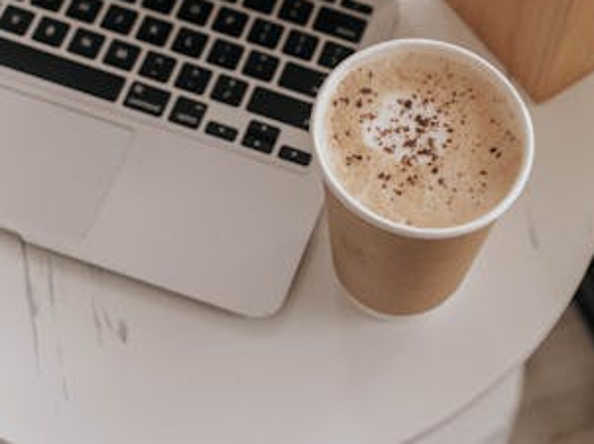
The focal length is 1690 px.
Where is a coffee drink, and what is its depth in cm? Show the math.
Location: (423, 138)
Edge pixels: (327, 111), (520, 167)
Apparent size = √((520 − 327)² + (167 − 111)²) = 201 px
Physical size ≈ 8.5 cm
Distance = focal length × physical size / apparent size = 1690 × 8.5 / 201 = 71.5 cm
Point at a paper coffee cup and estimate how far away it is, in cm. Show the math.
Location: (394, 244)
Edge pixels: (390, 315), (437, 42)
Apparent size = √((437 − 390)² + (315 − 42)²) = 277 px
Physical size ≈ 11.8 cm
Distance = focal length × physical size / apparent size = 1690 × 11.8 / 277 = 72.0 cm
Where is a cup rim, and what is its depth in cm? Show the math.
Location: (388, 221)
Edge pixels: (315, 101), (528, 177)
Apparent size = √((528 − 315)² + (177 − 101)²) = 226 px
Physical size ≈ 9.4 cm
Distance = focal length × physical size / apparent size = 1690 × 9.4 / 226 = 70.3 cm
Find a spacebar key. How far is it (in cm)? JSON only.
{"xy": [34, 61], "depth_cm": 81.7}
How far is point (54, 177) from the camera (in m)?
0.788
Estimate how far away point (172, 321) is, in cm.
77.3
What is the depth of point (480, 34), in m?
0.859
